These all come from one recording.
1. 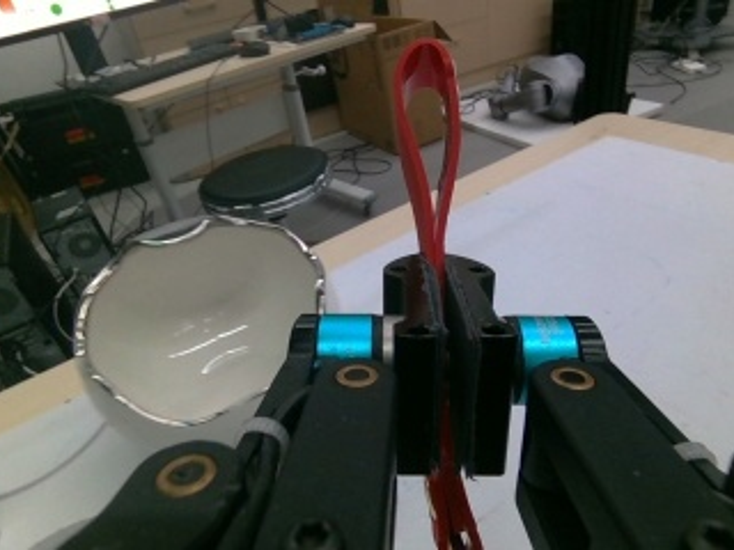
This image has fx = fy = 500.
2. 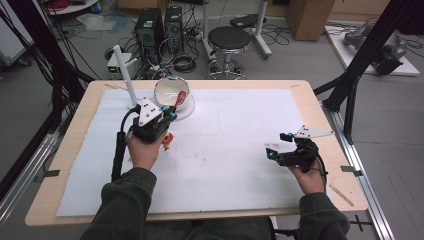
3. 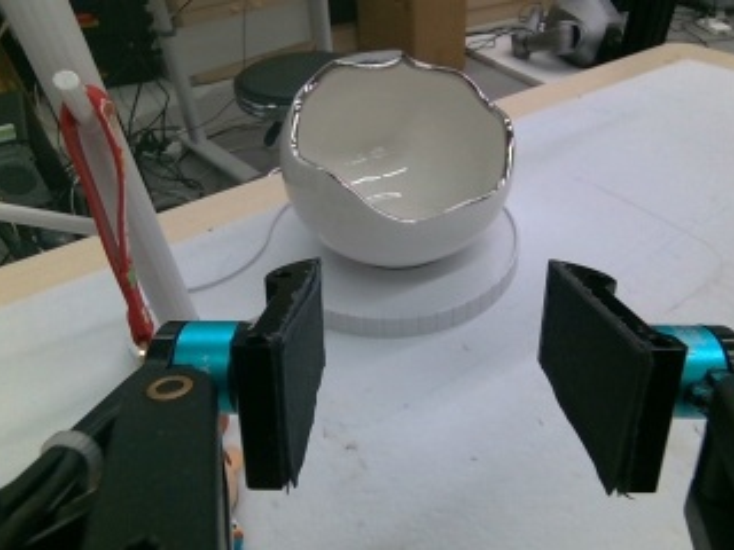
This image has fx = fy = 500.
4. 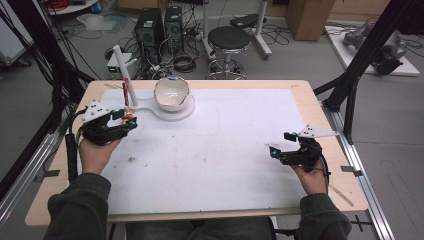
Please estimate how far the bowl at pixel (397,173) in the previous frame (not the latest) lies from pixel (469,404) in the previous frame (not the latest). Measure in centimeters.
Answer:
The estimated distance from pixel (469,404) in the previous frame (not the latest) to the bowl at pixel (397,173) in the previous frame (not the latest) is 16.4cm.
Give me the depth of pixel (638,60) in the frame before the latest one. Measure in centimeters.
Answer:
The depth of pixel (638,60) in the frame before the latest one is 63.9cm.
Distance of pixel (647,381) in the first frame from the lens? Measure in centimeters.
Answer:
The estimated depth of pixel (647,381) in the first frame from the camera is 28.1cm.
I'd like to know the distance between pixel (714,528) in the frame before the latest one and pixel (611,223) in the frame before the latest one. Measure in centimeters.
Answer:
The Euclidean distance from pixel (714,528) in the frame before the latest one to pixel (611,223) in the frame before the latest one measures 31.8cm.
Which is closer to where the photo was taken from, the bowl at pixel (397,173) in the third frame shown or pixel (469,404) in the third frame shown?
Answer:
Of the bowl at pixel (397,173) in the third frame shown and pixel (469,404) in the third frame shown, the lower depth value goes to pixel (469,404) in the third frame shown.
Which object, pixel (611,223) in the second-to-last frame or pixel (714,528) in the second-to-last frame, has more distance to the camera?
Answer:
Of the two, pixel (611,223) in the second-to-last frame and pixel (714,528) in the second-to-last frame, the farther is pixel (611,223) in the second-to-last frame.
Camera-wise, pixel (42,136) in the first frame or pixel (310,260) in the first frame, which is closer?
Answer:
Between pixel (310,260) in the first frame and pixel (42,136) in the first frame, the nearer to the camera turns out to be pixel (310,260) in the first frame.
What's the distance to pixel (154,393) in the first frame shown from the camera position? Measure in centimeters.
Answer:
Pixel (154,393) in the first frame shown lies at roughly 26.7cm from the camera.
